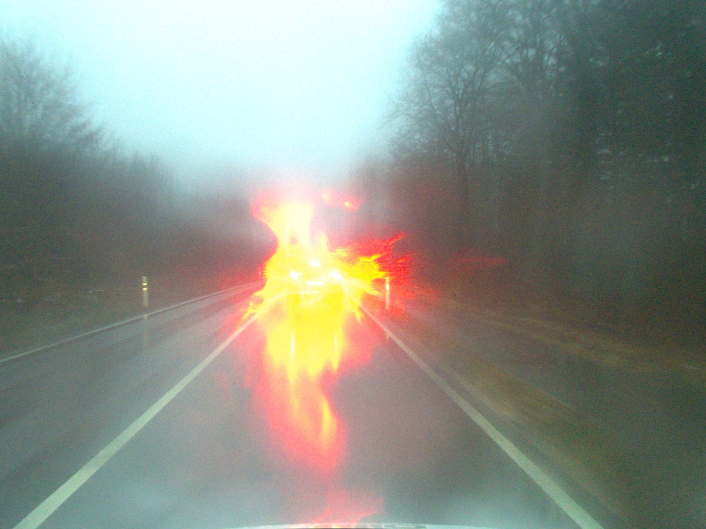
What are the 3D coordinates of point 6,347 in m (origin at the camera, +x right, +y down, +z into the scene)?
(-6.37, 1.45, 12.94)

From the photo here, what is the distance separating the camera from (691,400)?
10.0m

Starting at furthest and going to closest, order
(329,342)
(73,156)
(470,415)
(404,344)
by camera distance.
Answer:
(73,156)
(329,342)
(404,344)
(470,415)

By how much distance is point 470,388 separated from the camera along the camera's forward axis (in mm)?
9358

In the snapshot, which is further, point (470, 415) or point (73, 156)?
point (73, 156)

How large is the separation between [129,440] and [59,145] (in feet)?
102

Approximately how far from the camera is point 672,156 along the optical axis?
1959cm

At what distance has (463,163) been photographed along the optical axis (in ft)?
143

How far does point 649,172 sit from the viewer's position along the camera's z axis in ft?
72.7

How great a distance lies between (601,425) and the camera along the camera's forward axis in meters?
7.03

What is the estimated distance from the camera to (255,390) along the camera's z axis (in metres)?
8.25

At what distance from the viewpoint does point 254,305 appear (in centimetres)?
2110

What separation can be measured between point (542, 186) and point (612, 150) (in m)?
10.0

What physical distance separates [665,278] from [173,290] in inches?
629

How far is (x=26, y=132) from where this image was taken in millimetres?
31248

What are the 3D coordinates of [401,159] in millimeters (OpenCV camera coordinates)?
(2935, -6058, 43049)

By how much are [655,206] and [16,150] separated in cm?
2616

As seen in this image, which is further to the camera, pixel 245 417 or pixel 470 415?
pixel 470 415

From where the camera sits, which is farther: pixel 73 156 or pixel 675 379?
pixel 73 156

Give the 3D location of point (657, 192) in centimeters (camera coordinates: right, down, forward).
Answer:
(888, -200, 2103)

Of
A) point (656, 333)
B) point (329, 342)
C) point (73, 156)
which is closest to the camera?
point (656, 333)

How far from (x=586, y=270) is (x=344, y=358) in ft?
32.3

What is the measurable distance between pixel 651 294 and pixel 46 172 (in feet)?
78.8
